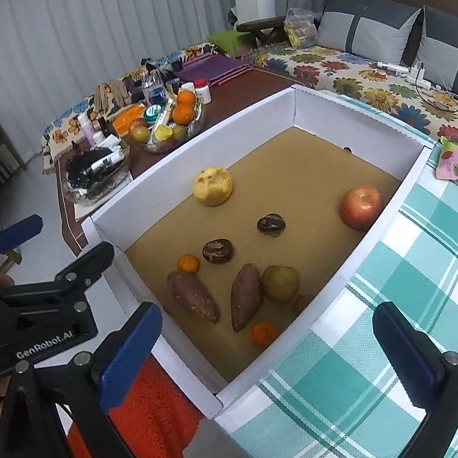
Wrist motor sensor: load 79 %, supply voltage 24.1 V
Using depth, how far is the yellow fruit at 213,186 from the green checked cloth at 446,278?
Approximately 15.6 inches

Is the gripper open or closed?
The gripper is open, with its two fingers spread wide apart.

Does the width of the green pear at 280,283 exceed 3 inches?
No

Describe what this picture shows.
A robot gripper is over a table with a checked cloth, where a shallow white-sided box holds various fruits and vegetables, with a cluttered table and a floral-covered sofa behind it.

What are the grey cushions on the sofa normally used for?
They are normally used for leaning on or resting against while sitting.

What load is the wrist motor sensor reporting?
79 %

